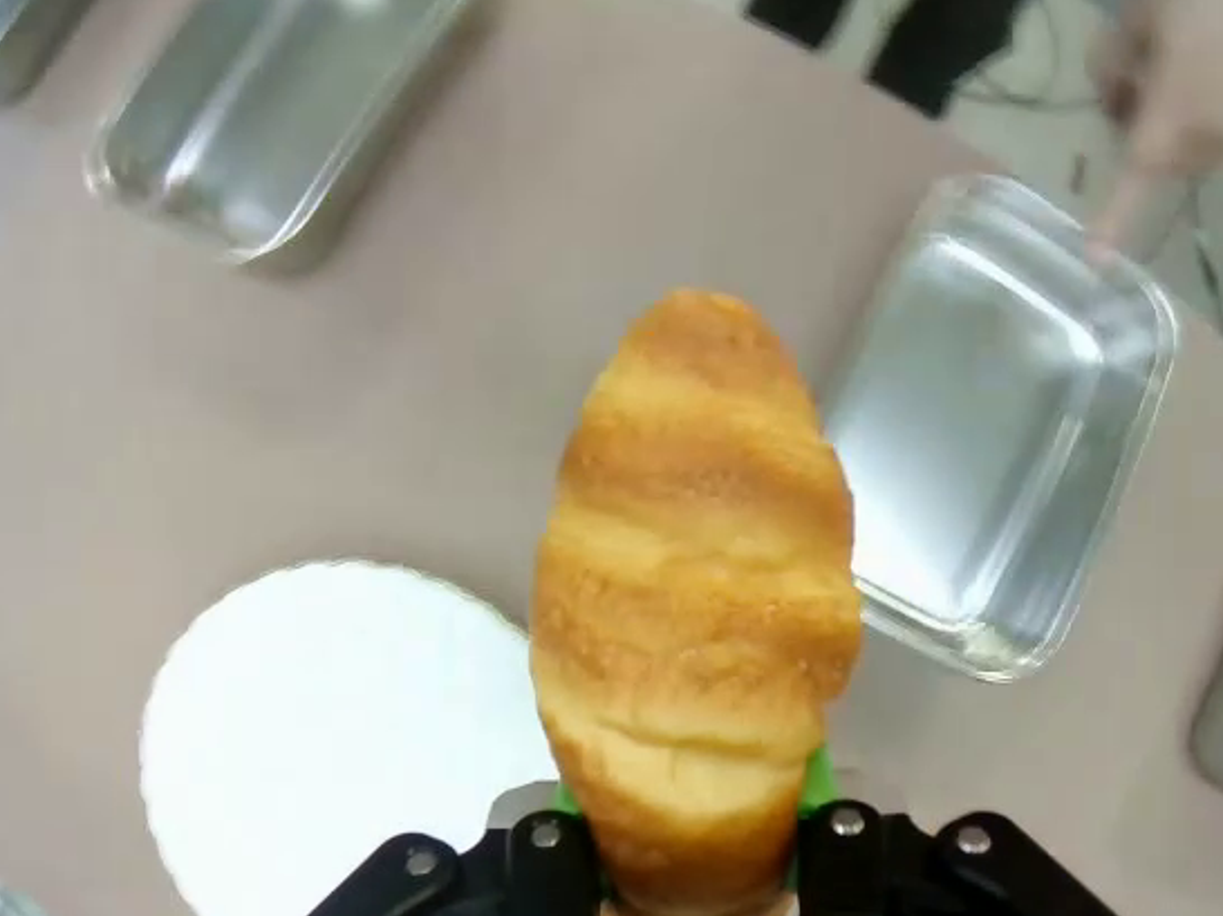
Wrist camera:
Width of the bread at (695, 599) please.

0.047 metres

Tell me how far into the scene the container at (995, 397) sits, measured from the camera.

0.342 metres

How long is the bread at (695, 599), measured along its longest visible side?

0.087 metres

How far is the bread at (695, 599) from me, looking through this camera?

0.103 metres

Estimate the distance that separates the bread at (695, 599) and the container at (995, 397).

0.289 metres

